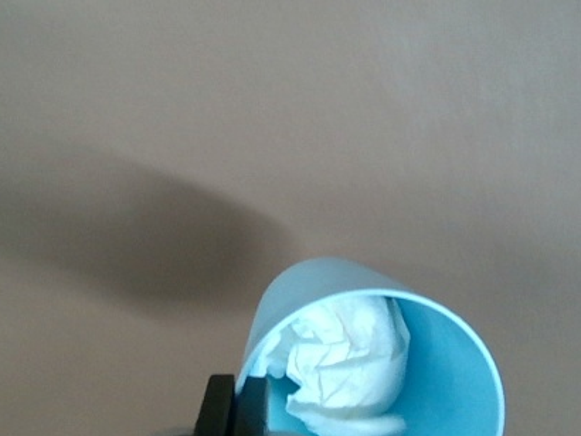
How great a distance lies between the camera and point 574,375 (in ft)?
1.10

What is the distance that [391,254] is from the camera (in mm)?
296

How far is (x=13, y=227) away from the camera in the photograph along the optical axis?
0.27m

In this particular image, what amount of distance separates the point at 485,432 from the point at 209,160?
0.17m

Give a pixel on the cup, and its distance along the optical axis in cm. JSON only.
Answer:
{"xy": [438, 401], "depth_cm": 18.0}

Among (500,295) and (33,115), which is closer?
(33,115)

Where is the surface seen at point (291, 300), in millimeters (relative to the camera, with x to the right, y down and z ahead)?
(0, 26, 172)

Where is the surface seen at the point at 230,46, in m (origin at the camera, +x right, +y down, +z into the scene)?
(-0.028, -0.080, 0.255)

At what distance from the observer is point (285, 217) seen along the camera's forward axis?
0.28 meters

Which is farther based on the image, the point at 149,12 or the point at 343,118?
the point at 343,118

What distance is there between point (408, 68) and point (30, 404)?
26.8 centimetres

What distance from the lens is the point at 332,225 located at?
0.946 ft

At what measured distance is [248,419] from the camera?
5.32 inches

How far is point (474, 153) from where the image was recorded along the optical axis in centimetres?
28.6

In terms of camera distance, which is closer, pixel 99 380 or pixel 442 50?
pixel 442 50

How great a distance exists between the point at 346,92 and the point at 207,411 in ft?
0.58

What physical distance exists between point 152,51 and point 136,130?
3.8cm

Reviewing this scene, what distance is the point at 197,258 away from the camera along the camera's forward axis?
0.28 meters
